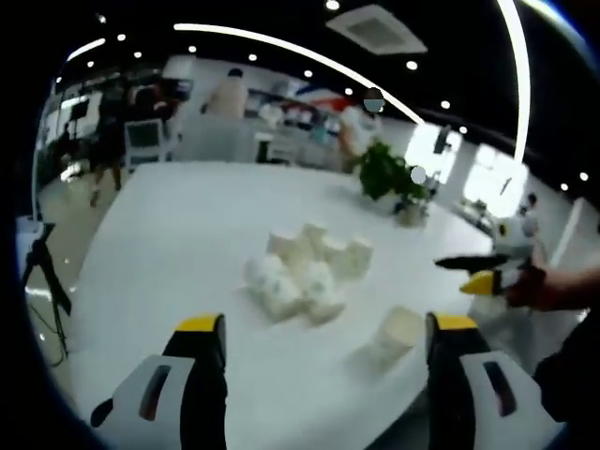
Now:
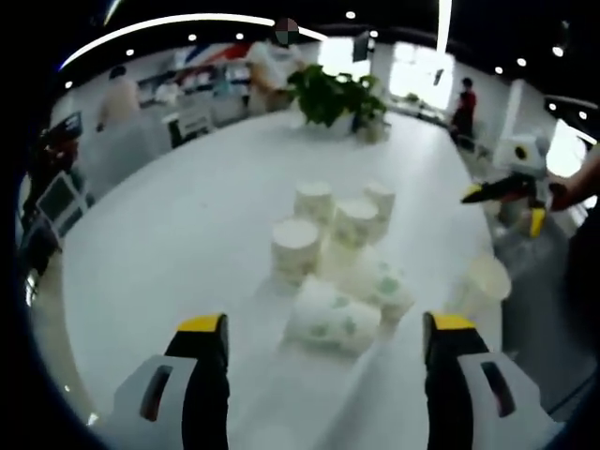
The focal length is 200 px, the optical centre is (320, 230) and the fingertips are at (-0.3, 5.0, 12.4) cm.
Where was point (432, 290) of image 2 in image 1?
[363, 329]
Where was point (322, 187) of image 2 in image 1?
[326, 226]
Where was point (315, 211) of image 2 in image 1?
[310, 236]
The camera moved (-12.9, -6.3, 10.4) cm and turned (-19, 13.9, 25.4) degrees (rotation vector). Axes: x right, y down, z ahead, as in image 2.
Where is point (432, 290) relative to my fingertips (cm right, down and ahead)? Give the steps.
Same point in image 1: (363, 329)
Lens distortion: too large to triangulate
Depth ≈ 25.7 cm
Right of the camera ≈ 16.8 cm
Down from the camera ≈ 8.9 cm
From the fingertips = (right, down, depth) - fingertips = (16.8, 8.9, 25.7) - (-0.3, 5.0, 12.4) = (17.1, 3.9, 13.3) cm
Between the fingers? no
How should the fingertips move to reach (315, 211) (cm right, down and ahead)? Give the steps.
Same point in image 1: (310, 236)
Lens distortion: small
With the camera's turn undone = (310, 236) rotated by (19, -13.9, -25.4) degrees = (248, 184)
Parallax in x = 248 - 315 = -67 px
Pixels from centre = 248 - 320 = -72 px
Depth = (focal length * move right - pixels from centre * move ahead) / parallax = (200 * (-12.9) - (-72) * 10.4) / (-67) = (-2580 - (-748.8)) / (-67) = -1831.2 / (-67) = 27.3 cm
Right of the camera = (x - centre x) * depth / focal length = (315 - 320) * 27.3 / 200 = -0.7 cm
Down from the camera = (y - centre y) * depth / focal length = (211 - 230) * 27.3 / 200 = -2.6 cm
From the fingertips = (right, down, depth) - fingertips = (-0.7, -2.6, 27.3) - (-0.3, 5.0, 12.4) = (-0.4, -7.6, 14.9) cm
Between the fingers? no
